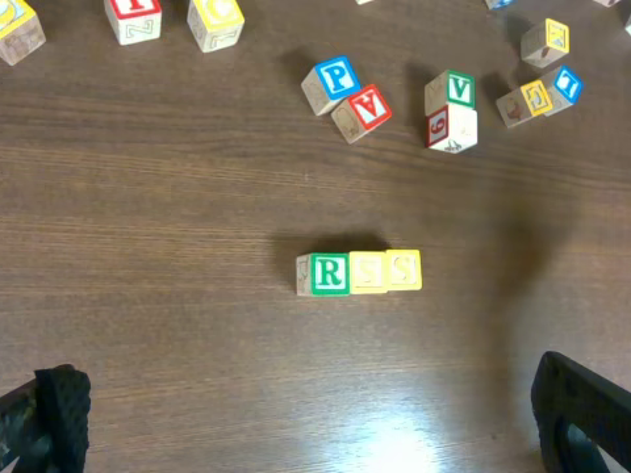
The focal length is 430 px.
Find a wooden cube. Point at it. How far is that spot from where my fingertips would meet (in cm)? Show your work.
Where the fingertips would meet: pixel (292, 388), depth ≈ 9.5 cm
Wooden cube: pixel (363, 112), depth ≈ 33.4 cm
Forward = object depth - fingertip depth = 33.4 - 9.5 = 23.9 cm
Right of the fingertips ≈ 5.3 cm
Down from the fingertips ≈ -13.2 cm
Total distance = √(forward² + right² + down²) = √(23.9² + 5.3² + (-13.2)²) = 27.8 cm
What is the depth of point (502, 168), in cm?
41.5
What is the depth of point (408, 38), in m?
0.399
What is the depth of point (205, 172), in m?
0.315
